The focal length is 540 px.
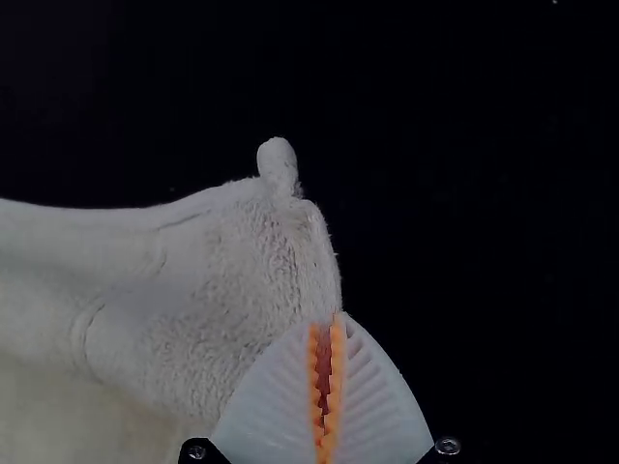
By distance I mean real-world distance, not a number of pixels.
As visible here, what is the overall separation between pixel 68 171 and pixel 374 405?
266mm

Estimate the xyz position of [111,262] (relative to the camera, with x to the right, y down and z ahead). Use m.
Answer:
(-0.067, 0.007, 0.164)

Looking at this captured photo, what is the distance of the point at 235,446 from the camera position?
93 millimetres

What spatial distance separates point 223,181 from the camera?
0.846 ft

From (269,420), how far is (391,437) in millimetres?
24

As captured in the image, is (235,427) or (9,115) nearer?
(235,427)

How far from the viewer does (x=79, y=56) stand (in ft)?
1.092

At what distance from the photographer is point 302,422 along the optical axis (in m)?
0.097

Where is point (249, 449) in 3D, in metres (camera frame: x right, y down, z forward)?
(-0.013, 0.039, 0.092)

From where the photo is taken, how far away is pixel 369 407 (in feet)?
0.330

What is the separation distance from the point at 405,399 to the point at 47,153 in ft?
0.981

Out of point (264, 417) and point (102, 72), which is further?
point (102, 72)

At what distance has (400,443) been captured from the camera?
93 millimetres

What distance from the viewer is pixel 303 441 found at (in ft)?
0.309

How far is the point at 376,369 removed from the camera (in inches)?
4.26

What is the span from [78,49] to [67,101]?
50 millimetres

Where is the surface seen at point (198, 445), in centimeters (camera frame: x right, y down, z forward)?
(-2.2, 3.8, 9.0)

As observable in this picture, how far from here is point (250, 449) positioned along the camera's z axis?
0.092m

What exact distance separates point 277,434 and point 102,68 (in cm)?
30.7

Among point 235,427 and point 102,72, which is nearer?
point 235,427
